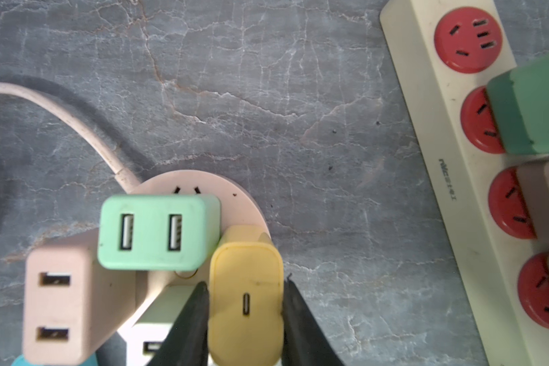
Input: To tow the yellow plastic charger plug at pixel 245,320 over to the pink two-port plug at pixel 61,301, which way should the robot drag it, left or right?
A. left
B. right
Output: A
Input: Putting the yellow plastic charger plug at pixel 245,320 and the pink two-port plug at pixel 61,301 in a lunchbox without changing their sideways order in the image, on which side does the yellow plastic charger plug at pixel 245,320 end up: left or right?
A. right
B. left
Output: A
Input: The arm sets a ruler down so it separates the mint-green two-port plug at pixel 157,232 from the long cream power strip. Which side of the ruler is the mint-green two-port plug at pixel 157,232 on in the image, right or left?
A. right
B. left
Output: B
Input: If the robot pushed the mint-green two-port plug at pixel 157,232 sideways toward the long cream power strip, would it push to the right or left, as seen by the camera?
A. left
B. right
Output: B
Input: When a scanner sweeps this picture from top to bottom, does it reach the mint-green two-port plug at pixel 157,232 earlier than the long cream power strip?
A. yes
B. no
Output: B
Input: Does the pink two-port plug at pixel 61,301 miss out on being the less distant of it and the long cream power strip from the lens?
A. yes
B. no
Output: B
